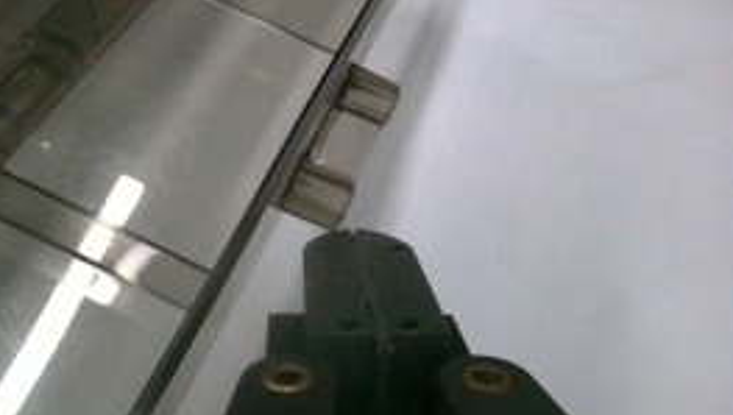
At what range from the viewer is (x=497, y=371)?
2.90 inches

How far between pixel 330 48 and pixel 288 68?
0.016 m

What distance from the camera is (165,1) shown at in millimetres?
184

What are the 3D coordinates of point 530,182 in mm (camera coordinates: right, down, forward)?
(45, -7, 177)

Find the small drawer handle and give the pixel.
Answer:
(338, 157)

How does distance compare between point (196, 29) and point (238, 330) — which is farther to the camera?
point (196, 29)

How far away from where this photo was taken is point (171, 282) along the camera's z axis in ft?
0.445

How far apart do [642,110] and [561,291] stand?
7.9 cm

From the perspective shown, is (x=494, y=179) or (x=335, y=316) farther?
(x=494, y=179)

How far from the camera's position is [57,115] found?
152 mm

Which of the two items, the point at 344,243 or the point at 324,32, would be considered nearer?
the point at 344,243

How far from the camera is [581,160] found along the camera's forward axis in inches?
7.33

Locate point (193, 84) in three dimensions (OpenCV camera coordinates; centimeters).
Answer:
(-4.9, -3.5, 16.9)

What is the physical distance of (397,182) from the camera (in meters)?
0.166

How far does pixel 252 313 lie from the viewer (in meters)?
0.136

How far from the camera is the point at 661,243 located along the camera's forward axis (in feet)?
0.576

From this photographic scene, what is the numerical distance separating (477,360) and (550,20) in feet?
0.568

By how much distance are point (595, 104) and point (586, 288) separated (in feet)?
0.222
